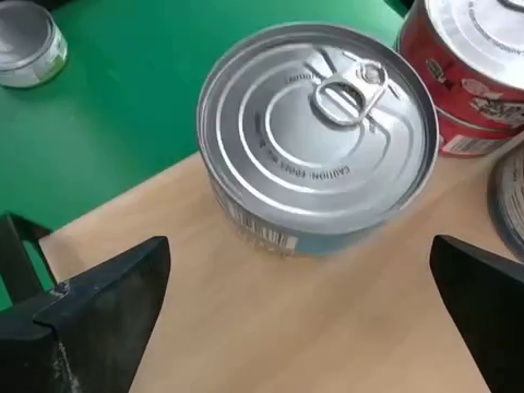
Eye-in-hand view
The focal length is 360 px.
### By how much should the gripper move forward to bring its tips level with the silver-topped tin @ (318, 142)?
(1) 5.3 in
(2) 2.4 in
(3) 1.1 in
3

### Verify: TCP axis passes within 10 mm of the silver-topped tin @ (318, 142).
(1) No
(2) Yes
1

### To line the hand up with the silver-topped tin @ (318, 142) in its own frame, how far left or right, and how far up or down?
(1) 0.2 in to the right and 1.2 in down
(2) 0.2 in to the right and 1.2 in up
2

